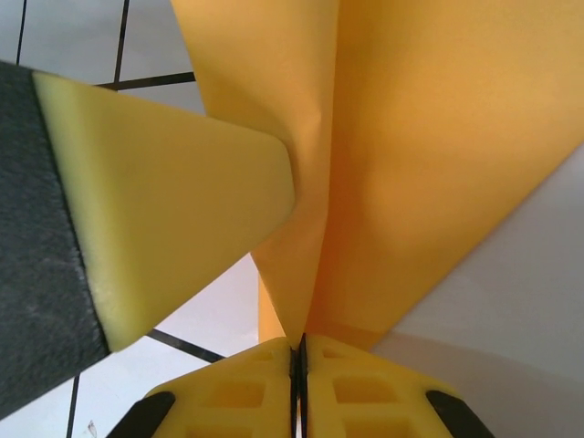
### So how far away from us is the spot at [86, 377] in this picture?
About 159 mm

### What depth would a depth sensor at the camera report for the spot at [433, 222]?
About 89 mm

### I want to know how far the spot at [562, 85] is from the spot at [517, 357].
About 61 mm

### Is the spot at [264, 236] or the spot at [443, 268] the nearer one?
The spot at [264, 236]

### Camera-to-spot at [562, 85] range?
About 78 mm

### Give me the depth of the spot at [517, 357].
About 80 mm

